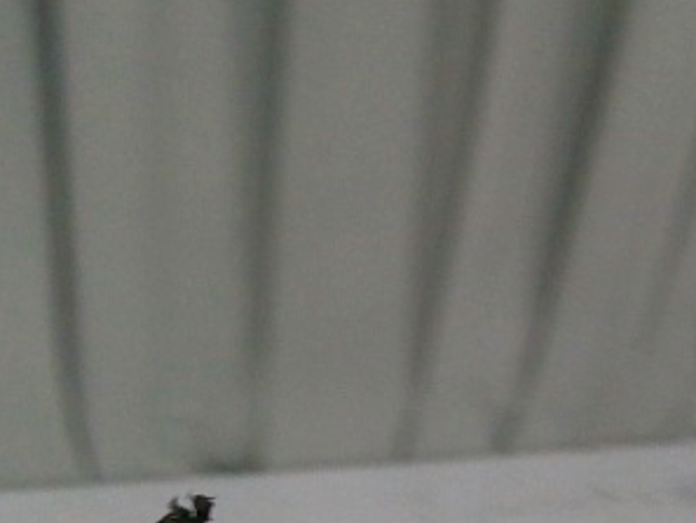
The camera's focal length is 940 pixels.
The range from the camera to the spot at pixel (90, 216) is 56.4 cm.
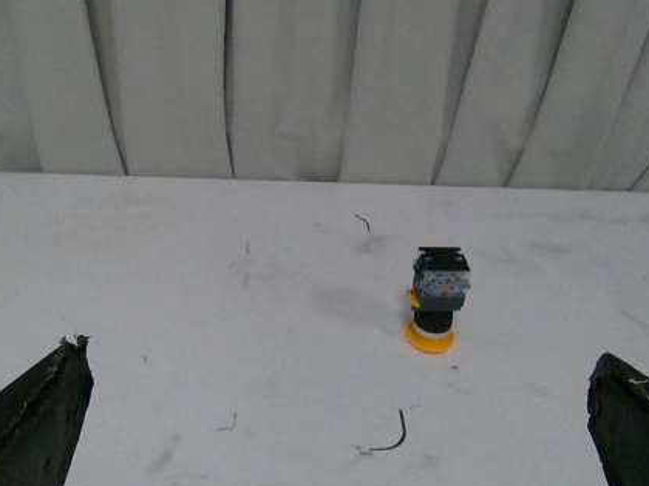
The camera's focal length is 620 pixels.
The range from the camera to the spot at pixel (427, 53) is 59.8 cm.
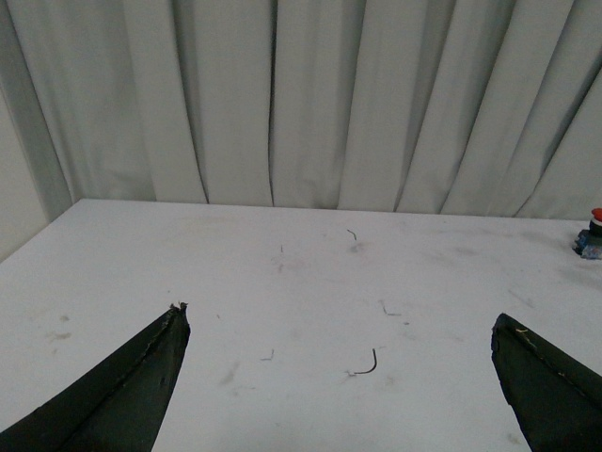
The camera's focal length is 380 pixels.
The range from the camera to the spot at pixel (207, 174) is 66.3 cm.
